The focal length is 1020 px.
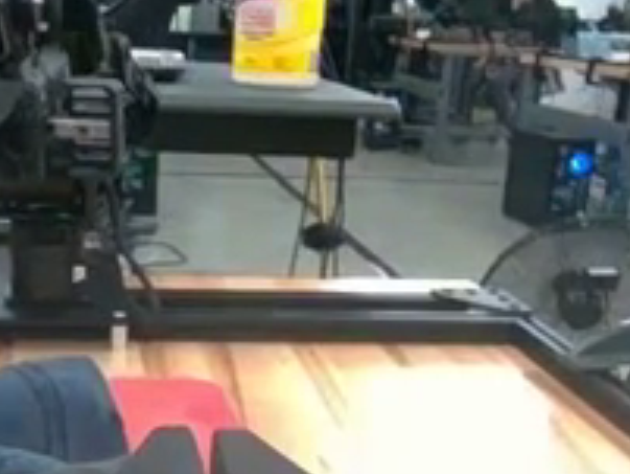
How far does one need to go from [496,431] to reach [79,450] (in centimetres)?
32.5

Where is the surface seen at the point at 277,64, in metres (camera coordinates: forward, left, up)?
(1.234, 0.050, 0.203)

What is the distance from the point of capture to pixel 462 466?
60.4cm

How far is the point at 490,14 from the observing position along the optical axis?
5403 millimetres

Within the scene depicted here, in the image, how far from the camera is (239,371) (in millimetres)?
721

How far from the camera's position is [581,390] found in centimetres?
73.4

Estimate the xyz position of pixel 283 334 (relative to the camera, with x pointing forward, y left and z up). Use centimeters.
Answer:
(79.3, 2.7, -7.5)

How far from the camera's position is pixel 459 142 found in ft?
17.804

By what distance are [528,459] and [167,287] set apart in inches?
13.29

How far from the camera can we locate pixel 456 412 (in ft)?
2.241

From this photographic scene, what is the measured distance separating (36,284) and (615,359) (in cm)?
41.3

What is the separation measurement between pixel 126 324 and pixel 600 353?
1.096 ft

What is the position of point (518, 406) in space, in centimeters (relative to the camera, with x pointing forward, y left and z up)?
(70.6, -13.1, -11.3)

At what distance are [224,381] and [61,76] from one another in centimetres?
23.4

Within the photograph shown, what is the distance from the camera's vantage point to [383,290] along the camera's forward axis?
0.892 meters

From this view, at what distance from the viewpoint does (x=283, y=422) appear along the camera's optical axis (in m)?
0.642

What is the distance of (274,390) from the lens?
687 mm
